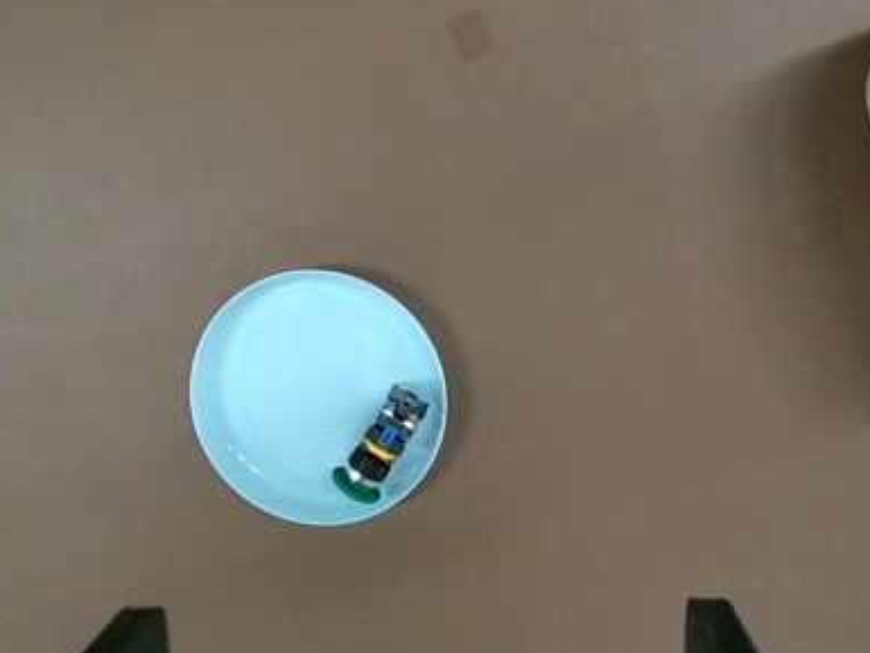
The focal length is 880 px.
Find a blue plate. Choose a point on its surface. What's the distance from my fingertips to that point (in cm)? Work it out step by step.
Where the fingertips would meet: pixel (433, 621), depth ≈ 16.4 cm
Blue plate: pixel (303, 353), depth ≈ 62.8 cm
Forward = object depth − fingertip depth = 62.8 − 16.4 = 46.4 cm
Right of the fingertips ≈ -12.2 cm
Down from the fingertips ≈ -1.7 cm
Distance = √(forward² + right² + down²) = √(46.4² + (-12.2)² + (-1.7)²) = 48.0 cm
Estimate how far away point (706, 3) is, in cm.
57.3
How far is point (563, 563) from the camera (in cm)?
63.5
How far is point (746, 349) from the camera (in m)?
0.60
